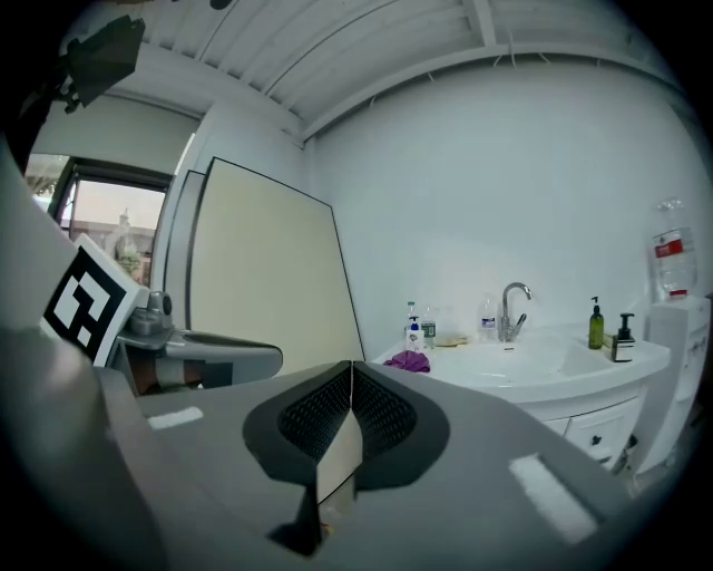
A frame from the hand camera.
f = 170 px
### Which is the closer of the two, the spot at pixel 422,290 or the spot at pixel 380,194?
The spot at pixel 422,290.

### What's the distance from my viewpoint to the spot at pixel 280,192, in mm?
Approximately 970 millimetres.

### How far off is the spot at pixel 364,147 from whoever took this picture, in mm?
Approximately 1146 millimetres.

### How much greater is the camera distance to the spot at pixel 331,321 than to the spot at pixel 439,330, in mm?
Approximately 130 millimetres.

### distance from camera to the spot at pixel 478,211, in mm?
Approximately 737 millimetres.

### Calculate the distance from the spot at pixel 422,290 to the spot at pixel 439,330. (in mm)
Approximately 236 millimetres.

